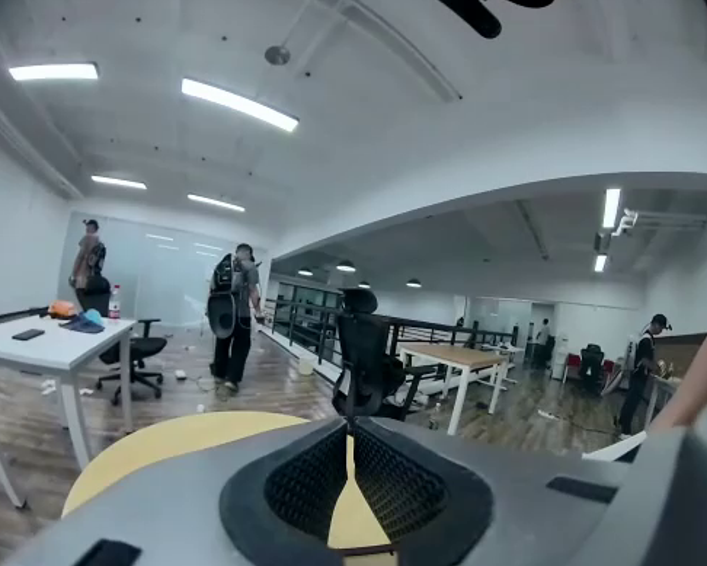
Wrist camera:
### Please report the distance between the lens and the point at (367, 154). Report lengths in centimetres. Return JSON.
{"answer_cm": 309.1}

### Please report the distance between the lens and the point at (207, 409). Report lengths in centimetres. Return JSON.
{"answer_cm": 150.9}

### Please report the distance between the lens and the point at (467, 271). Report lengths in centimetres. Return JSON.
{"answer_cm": 606.3}

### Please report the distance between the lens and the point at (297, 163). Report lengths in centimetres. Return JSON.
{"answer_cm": 412.0}

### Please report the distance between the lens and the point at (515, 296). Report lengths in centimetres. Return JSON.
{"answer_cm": 553.3}

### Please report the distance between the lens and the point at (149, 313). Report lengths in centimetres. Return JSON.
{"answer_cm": 401.3}

